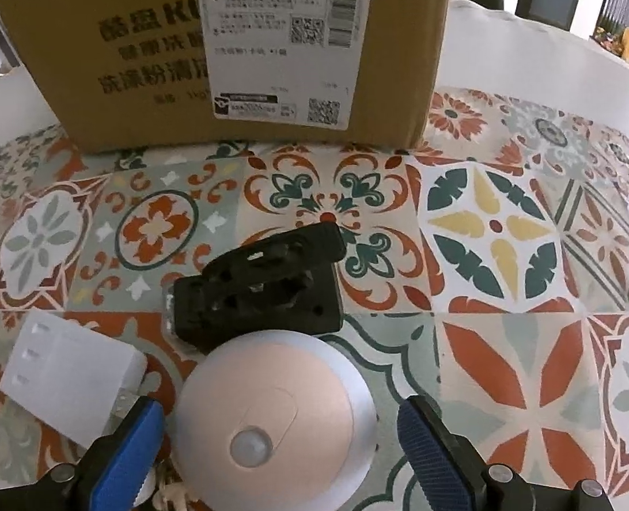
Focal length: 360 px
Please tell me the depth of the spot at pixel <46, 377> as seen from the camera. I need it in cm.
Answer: About 11.8 centimeters
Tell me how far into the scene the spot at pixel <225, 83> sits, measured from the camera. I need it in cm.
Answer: About 16.8 centimeters
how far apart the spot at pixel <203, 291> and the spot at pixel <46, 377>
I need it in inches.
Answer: About 3.4 inches
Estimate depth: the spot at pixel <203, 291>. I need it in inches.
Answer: About 5.1 inches
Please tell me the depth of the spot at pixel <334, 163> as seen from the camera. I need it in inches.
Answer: About 7.8 inches
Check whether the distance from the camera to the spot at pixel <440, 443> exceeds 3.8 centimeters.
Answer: Yes
